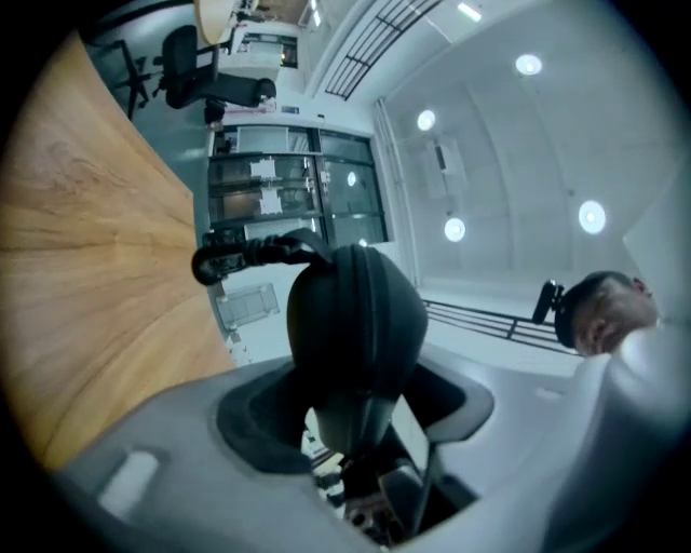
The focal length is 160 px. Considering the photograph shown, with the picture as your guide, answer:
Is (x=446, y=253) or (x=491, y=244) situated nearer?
(x=491, y=244)

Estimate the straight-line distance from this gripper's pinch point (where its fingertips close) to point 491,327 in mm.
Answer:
2408

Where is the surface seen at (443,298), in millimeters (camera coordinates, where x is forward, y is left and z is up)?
(3138, -1904, -524)

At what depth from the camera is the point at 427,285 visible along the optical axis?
4.118 m

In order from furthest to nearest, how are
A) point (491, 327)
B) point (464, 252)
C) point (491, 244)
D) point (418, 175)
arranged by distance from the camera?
point (418, 175) > point (464, 252) > point (491, 244) > point (491, 327)

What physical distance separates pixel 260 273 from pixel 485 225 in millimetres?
4747

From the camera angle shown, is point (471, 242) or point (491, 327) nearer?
point (491, 327)

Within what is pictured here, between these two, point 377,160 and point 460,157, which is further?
point 377,160

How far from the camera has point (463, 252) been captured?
3.378 meters

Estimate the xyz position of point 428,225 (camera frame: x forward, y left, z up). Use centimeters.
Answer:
(405.2, -203.4, 130.6)

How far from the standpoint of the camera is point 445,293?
3467 mm

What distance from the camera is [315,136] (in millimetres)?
3311

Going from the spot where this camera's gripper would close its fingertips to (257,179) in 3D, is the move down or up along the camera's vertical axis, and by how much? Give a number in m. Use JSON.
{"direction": "up", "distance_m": 2.022}

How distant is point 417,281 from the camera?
424.9cm

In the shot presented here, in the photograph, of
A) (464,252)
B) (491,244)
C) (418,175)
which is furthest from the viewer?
(418,175)

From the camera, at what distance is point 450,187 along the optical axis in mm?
3300

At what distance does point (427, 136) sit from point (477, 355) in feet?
16.166

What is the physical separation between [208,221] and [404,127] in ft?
18.051

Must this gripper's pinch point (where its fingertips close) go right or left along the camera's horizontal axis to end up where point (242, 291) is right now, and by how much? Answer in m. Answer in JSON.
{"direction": "left", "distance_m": 1.938}

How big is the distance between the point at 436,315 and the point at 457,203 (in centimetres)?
285.2

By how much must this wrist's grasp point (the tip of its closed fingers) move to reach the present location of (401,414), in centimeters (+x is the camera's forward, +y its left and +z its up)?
(226.7, -88.8, -253.6)

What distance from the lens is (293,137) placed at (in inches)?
124.30

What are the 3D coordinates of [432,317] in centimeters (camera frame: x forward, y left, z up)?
(231.0, -122.8, -66.6)

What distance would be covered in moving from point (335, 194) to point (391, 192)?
153.2 cm

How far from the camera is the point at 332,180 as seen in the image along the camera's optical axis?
371.7 cm

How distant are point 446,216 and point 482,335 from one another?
322.7 cm

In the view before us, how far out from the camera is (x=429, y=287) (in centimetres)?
405.9
